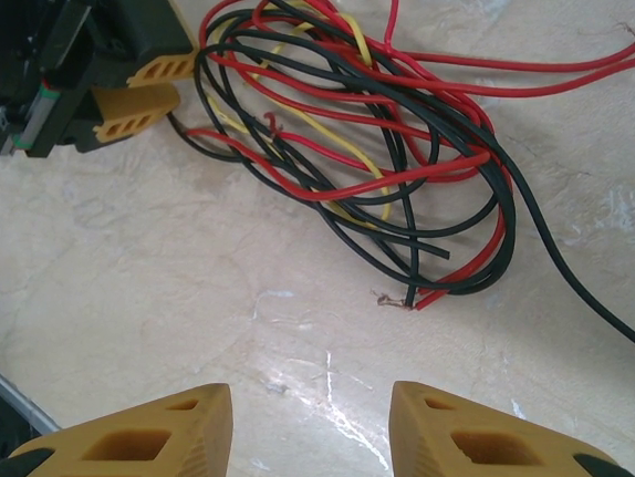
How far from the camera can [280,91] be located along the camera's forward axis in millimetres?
231

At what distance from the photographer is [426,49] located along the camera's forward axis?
20.3 centimetres

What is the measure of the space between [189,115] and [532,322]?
210 mm

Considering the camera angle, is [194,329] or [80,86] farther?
[194,329]

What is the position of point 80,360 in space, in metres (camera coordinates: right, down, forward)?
(-0.152, 0.078, 0.273)

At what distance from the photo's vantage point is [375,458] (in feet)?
0.628

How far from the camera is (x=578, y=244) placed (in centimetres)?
17.0

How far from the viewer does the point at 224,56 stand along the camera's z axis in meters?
0.225

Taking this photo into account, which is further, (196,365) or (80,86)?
(196,365)

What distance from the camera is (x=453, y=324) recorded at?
18.5 centimetres

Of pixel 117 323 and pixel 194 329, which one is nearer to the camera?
pixel 194 329

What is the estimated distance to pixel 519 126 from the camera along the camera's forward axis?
18.3 cm

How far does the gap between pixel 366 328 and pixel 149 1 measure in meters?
0.174

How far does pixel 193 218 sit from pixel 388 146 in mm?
120

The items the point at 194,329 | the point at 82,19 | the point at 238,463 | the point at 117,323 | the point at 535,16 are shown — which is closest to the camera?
the point at 82,19

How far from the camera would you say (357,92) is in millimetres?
203

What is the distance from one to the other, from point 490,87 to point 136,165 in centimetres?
20.6

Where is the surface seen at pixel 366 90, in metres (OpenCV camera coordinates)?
(0.021, -0.065, 0.191)

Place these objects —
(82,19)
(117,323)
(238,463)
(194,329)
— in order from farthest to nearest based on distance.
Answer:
(117,323)
(194,329)
(238,463)
(82,19)

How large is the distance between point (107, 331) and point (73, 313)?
34mm

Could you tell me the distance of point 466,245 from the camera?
0.186 meters

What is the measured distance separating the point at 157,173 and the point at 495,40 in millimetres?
194

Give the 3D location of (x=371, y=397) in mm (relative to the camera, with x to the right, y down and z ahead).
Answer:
(24, 72, 195)
